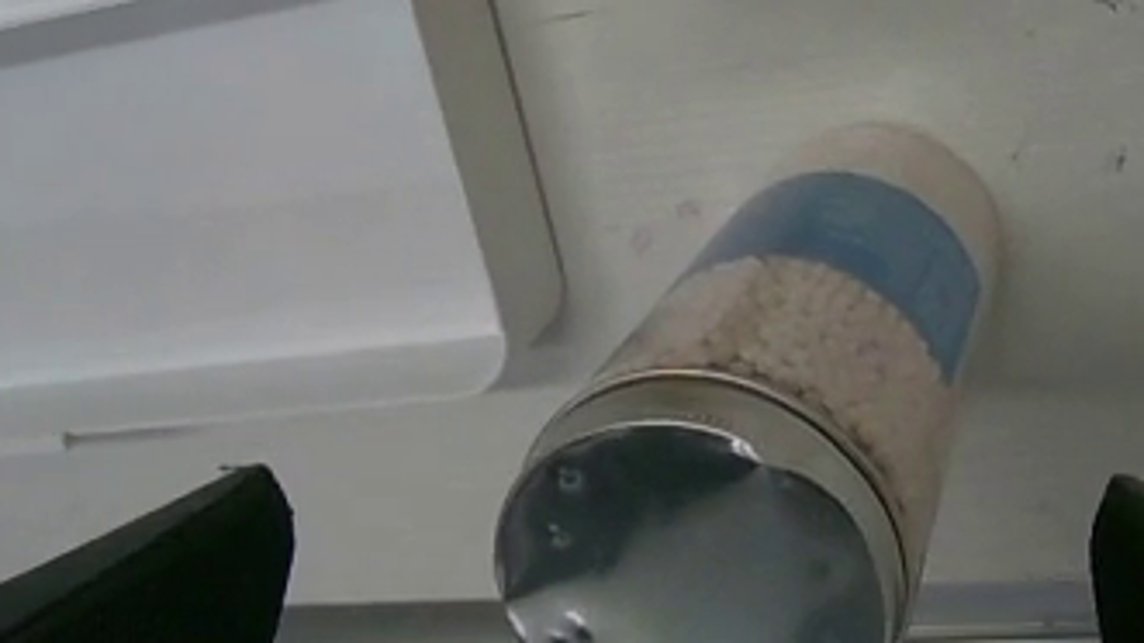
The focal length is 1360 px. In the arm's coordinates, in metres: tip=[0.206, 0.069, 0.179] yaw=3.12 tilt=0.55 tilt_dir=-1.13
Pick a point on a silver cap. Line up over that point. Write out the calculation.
Silver cap: pixel (699, 565)
Going straight down, the gripper lands at: (783, 354)
Gap right in the image ≈ -0.006 m
Gap up in the image ≈ -0.024 m
Image right, in the arm's axes = (cos(yaw), sin(yaw)) = (cos(3.12), sin(3.12)) = (-1.000, 0.022)
Image up, in the arm's axes = (-sin(yaw), cos(yaw)) = (-0.022, -1.000)
Move = gap right * image right + gap up * image up = -0.006 * (-1.000, 0.022) + (-0.024) * (-0.022, -1.000) = (0.007, 0.024) m
Goal = tip + move = (0.206, 0.069) + (0.007, 0.024) = (0.213, 0.093) m
Distance to move = sqrt(0.007^2 + 0.024^2) = 0.025 m
Already lined up (within 0.02 m)? 0.025 >= 0.02, so no
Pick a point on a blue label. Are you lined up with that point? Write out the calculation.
Blue label: pixel (838, 219)
Going straight down, the gripper lands at: (783, 354)
Gap right in the image ≈ -0.003 m
Gap up in the image ≈ 0.004 m
Image right, in the arm's axes = (cos(yaw), sin(yaw)) = (cos(3.12), sin(3.12)) = (-1.000, 0.022)
Image up, in the arm's axes = (-sin(yaw), cos(yaw)) = (-0.022, -1.000)
Move = gap right * image right + gap up * image up = -0.003 * (-1.000, 0.022) + 0.004 * (-0.022, -1.000) = (0.003, -0.004) m
Goal = tip + move = (0.206, 0.069) + (0.003, -0.004) = (0.209, 0.065) m
Distance to move = sqrt(0.003^2 + (-0.004)^2) = 0.005 m
Lined up (within 0.02 m)? 0.005 < 0.02, so yes
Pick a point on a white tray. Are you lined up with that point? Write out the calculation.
White tray: pixel (32, 150)
Going straight down, the gripper lands at: (783, 354)
Gap right in the image ≈ -0.238 m
Gap up in the image ≈ -0.018 m, after correcting for the viewing angle (in raw pixels, the point is above the landing spot)
Image right, in the arm's axes = (cos(yaw), sin(yaw)) = (cos(3.12), sin(3.12)) = (-1.000, 0.022)
Image up, in the arm's axes = (-sin(yaw), cos(yaw)) = (-0.022, -1.000)
Move = gap right * image right + gap up * image up = -0.238 * (-1.000, 0.022) + (-0.018) * (-0.022, -1.000) = (0.238, 0.013) m
Goal = tip + move = (0.206, 0.069) + (0.238, 0.013) = (0.444, 0.082) m
Distance to move = sqrt(0.238^2 + 0.013^2) = 0.238 m
Lined up (within 0.02 m)? 0.238 >= 0.02, so no
